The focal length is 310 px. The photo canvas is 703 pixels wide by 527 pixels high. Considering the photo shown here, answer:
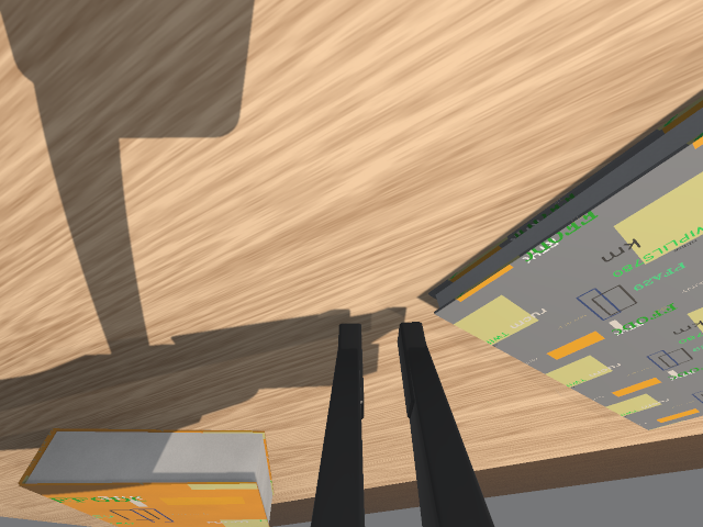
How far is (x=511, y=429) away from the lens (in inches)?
8.65

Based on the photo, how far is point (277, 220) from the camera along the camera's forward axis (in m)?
0.091

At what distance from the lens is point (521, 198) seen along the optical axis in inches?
3.49

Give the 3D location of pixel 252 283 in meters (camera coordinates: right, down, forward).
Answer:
(-0.035, 0.007, 0.109)

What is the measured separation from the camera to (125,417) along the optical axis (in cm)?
18.3

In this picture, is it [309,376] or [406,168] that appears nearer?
[406,168]

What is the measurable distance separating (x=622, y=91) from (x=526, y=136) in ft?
0.068

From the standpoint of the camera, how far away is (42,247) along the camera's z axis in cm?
9.5

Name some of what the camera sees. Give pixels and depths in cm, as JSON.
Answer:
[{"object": "book", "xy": [157, 475], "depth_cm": 18.1}]

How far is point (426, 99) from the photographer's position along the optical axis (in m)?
0.070

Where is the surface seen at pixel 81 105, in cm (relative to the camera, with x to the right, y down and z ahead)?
(-6.0, -3.5, 6.8)

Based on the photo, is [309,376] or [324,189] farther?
[309,376]

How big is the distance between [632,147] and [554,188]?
1.9 centimetres

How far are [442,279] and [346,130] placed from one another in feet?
0.205

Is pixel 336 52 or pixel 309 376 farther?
pixel 309 376

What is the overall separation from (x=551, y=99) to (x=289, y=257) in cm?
8.1

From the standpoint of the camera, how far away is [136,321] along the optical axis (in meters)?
0.121

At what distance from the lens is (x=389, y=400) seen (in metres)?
0.179
